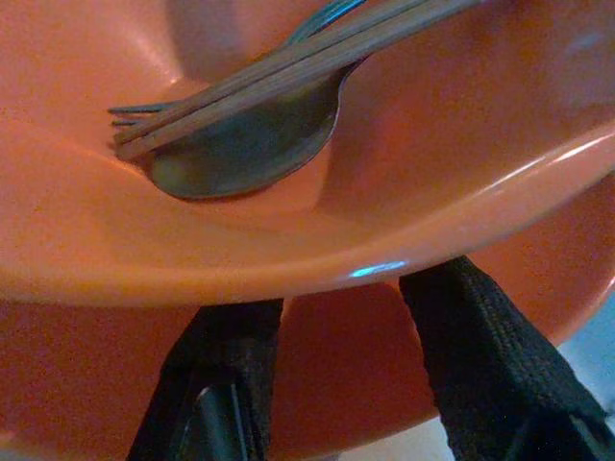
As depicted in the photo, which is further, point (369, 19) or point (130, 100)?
point (130, 100)

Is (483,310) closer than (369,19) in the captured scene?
Yes

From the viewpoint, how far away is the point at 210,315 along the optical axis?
72 millimetres

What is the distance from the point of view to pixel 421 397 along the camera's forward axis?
0.264ft

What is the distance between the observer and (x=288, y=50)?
0.098m

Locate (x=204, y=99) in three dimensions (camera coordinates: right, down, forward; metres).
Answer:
(-0.029, -0.037, 0.106)

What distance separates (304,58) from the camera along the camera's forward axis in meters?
0.096

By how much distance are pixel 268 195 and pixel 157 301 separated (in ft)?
0.215

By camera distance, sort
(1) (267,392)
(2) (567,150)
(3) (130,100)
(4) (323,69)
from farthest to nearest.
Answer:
(3) (130,100)
(4) (323,69)
(1) (267,392)
(2) (567,150)

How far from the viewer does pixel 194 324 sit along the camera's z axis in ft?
0.232

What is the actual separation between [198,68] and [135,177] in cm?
5.8

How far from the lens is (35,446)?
0.253ft

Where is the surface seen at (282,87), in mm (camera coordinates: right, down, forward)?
(-7, -37, 99)

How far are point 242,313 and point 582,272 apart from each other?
0.076 metres

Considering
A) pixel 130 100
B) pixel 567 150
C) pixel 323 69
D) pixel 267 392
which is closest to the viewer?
pixel 567 150

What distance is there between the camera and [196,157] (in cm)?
12.1

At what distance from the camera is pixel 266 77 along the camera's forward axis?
0.100 metres

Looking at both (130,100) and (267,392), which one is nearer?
(267,392)

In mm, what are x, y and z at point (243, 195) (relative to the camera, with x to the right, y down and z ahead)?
(-20, -11, 115)

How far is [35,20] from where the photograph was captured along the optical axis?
0.117 m

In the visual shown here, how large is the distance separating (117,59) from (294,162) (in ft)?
0.256

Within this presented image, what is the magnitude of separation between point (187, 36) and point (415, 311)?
13.0 centimetres

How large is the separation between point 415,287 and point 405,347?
0.015 metres
